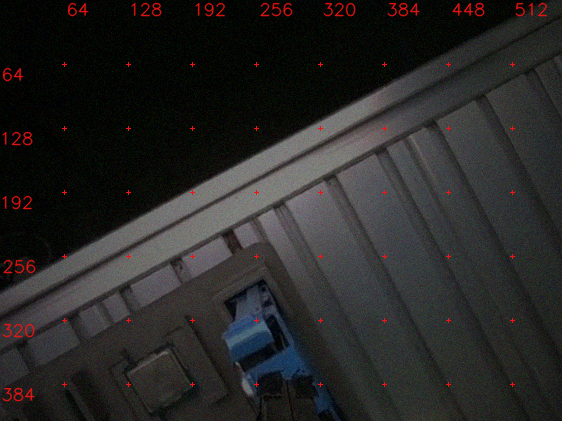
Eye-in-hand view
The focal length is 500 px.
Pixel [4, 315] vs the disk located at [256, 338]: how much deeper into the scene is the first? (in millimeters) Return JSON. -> {"answer_mm": 150}
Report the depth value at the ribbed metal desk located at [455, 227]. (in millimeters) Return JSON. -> {"answer_mm": 349}
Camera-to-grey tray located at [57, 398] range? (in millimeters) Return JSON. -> {"answer_mm": 318}
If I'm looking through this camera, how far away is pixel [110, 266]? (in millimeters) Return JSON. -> {"answer_mm": 331}
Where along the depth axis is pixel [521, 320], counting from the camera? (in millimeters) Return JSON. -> {"answer_mm": 350}
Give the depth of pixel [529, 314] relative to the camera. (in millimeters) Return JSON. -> {"answer_mm": 350}
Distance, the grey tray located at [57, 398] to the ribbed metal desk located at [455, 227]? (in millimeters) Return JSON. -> {"answer_mm": 295}
